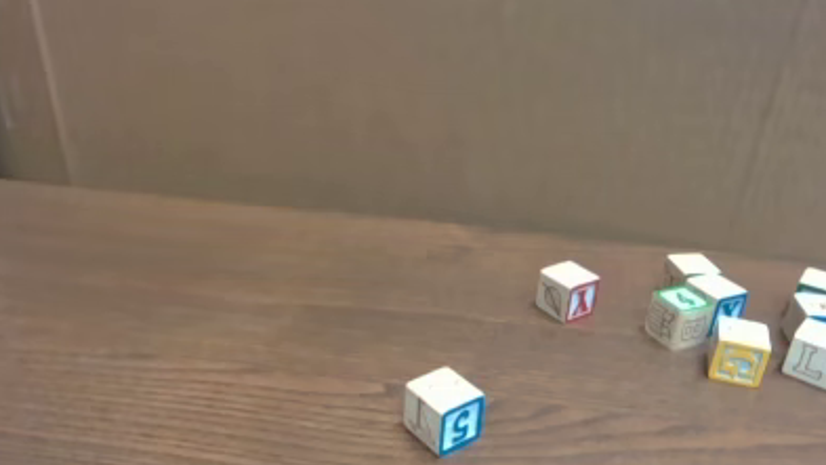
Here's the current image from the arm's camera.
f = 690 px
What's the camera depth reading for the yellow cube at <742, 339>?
41.5 cm
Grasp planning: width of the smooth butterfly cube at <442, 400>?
4.5 cm
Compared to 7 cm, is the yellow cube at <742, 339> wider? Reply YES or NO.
NO
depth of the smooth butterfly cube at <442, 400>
34.9 cm
